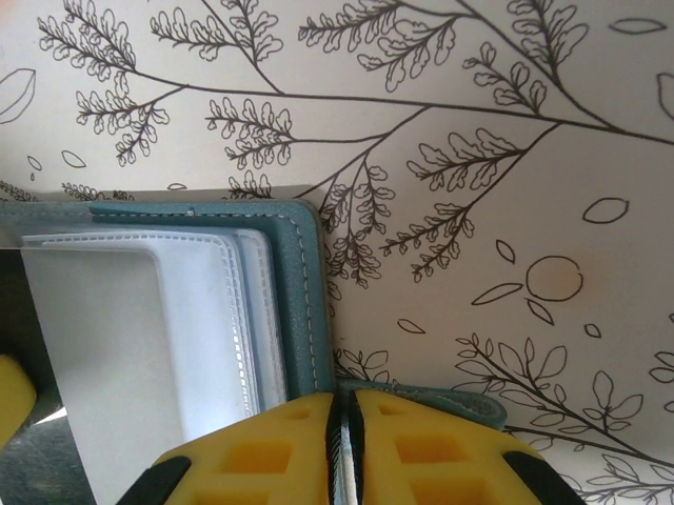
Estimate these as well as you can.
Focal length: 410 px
point (338,52) camera range = 0.070 meters.
point (126,334) observed depth = 0.099 meters.
point (191,327) camera distance = 0.092 meters.
point (619,241) distance from viewpoint = 0.066 meters.
camera-to-point (149,144) distance = 0.089 meters.
camera range to point (180,387) = 0.099 meters.
